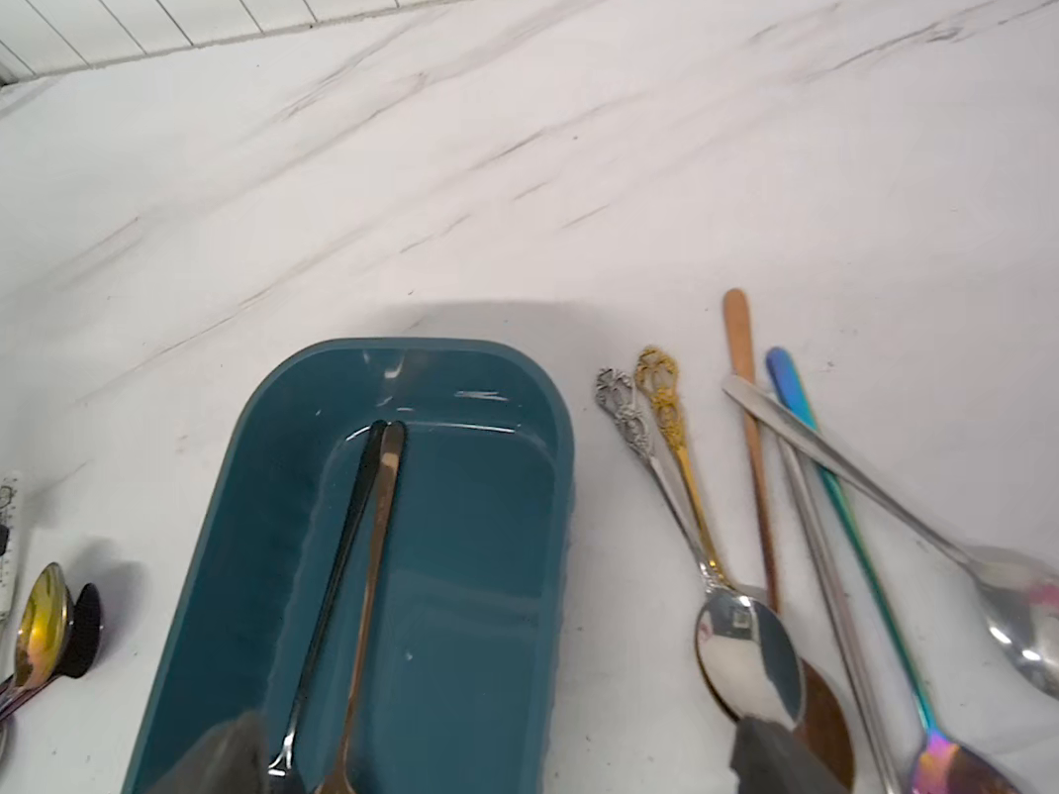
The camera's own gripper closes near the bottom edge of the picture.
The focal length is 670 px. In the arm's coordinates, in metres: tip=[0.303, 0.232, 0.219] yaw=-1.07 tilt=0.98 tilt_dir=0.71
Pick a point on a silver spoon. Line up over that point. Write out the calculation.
Silver spoon: pixel (1053, 629)
Spot straight below the gripper: (653, 759)
Offset right in the image ≈ 0.148 m
Offset up in the image ≈ 0.040 m
Image right, in the arm's axes = (cos(yaw), sin(yaw)) = (cos(-1.07), sin(-1.07)) = (0.480, -0.877)
Image up, in the arm's axes = (-sin(yaw), cos(yaw)) = (0.877, 0.480)
Move = offset right × image right + offset up × image up = 0.148 × (0.480, -0.877) + 0.040 × (0.877, 0.480) = (0.106, -0.111) m
New position = tip + move = (0.303, 0.232) + (0.106, -0.111) = (0.409, 0.121) m
Length of the move = √(0.106² + (-0.111)²) = 0.153 m
Lined up to begin with (within 0.02 m)? 0.153 ≥ 0.02, so no
